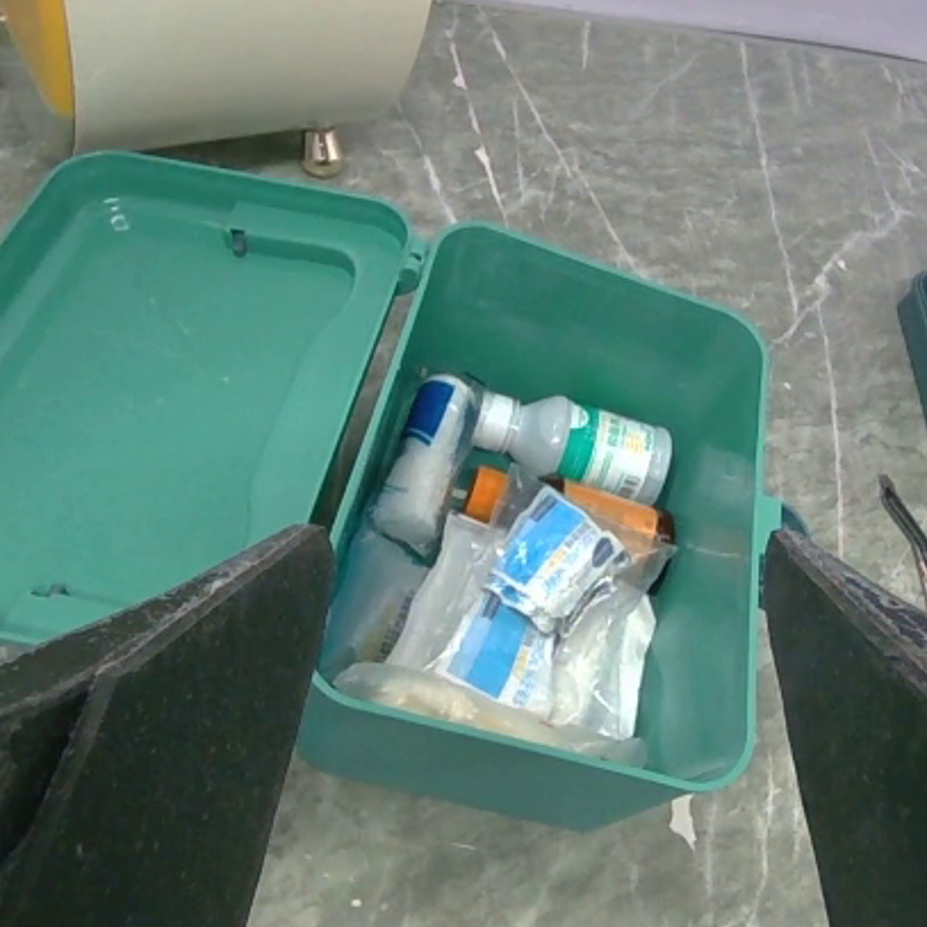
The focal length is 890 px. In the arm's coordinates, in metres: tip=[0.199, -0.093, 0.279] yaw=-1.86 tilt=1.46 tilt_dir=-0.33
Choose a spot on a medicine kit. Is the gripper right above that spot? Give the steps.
Medicine kit: pixel (124, 408)
Spot straight below the gripper: (357, 826)
Error right in the picture ≈ -0.118 m
Error up in the picture ≈ 0.127 m
Picture right, in the arm's axes = (cos(yaw), sin(yaw)) = (cos(-1.86), sin(-1.86)) = (-0.285, -0.958)
Picture up, in the arm's axes = (-sin(yaw), cos(yaw)) = (0.958, -0.285)
Move = error right · picture right + error up · picture up = -0.118 · (-0.285, -0.958) + 0.127 · (0.958, -0.285) = (0.155, 0.077) m
New position = tip + move = (0.199, -0.093) + (0.155, 0.077) = (0.354, -0.016) m
Distance to move = √(0.155² + 0.077²) = 0.173 m
Lined up (within 0.02 m)? 0.173 ≥ 0.02, so no
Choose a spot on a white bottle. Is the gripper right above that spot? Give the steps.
White bottle: pixel (591, 445)
Spot straight below the gripper: (357, 826)
Error right in the picture ≈ 0.083 m
Error up in the picture ≈ 0.175 m
Picture right, in the arm's axes = (cos(yaw), sin(yaw)) = (cos(-1.86), sin(-1.86)) = (-0.285, -0.958)
Picture up, in the arm's axes = (-sin(yaw), cos(yaw)) = (0.958, -0.285)
Move = error right · picture right + error up · picture up = 0.083 · (-0.285, -0.958) + 0.175 · (0.958, -0.285) = (0.144, -0.129) m
New position = tip + move = (0.199, -0.093) + (0.144, -0.129) = (0.343, -0.222) m
Distance to move = √(0.144² + (-0.129)²) = 0.193 m
Lined up (within 0.02 m)? 0.193 ≥ 0.02, so no
